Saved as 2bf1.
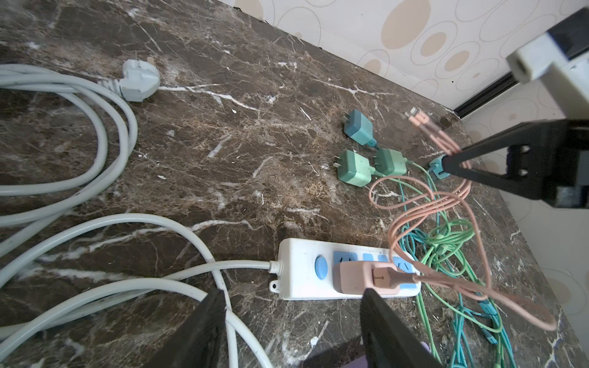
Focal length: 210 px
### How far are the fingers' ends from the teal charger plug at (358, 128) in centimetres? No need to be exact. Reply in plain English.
Around 30 cm to the teal charger plug at (358, 128).

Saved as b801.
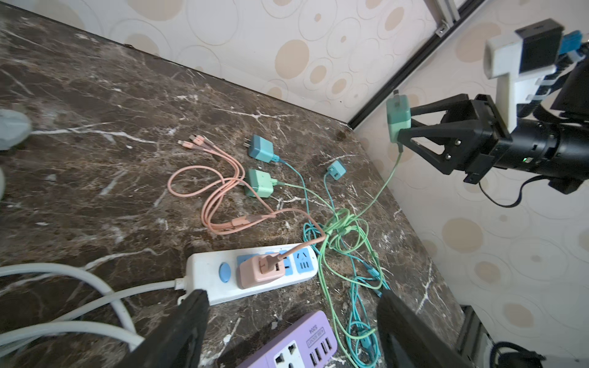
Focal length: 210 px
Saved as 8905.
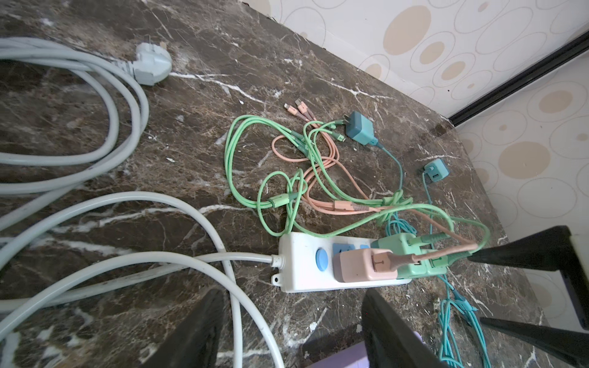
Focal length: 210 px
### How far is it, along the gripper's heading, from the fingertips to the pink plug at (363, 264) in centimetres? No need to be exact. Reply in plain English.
7 cm from the fingertips.

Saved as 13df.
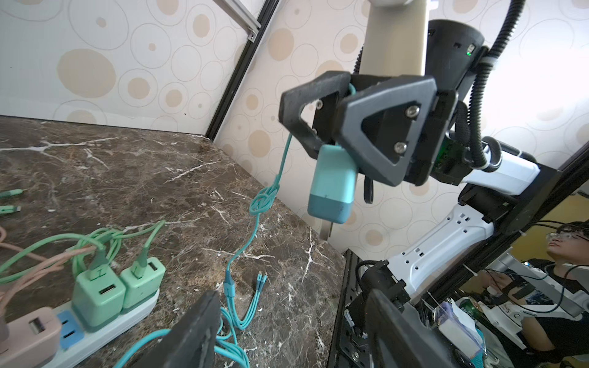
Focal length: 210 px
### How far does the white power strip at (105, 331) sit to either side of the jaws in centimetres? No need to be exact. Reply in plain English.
Estimate: 19 cm left.

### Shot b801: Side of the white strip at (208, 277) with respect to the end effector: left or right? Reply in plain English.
Left, that's it.

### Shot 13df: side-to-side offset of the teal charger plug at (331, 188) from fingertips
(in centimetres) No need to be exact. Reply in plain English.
Should be 3 cm right.

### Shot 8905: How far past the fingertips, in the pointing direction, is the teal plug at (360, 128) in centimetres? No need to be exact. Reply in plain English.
The teal plug at (360, 128): 29 cm.

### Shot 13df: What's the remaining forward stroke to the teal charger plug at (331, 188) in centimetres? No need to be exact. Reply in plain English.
Close to 5 cm.

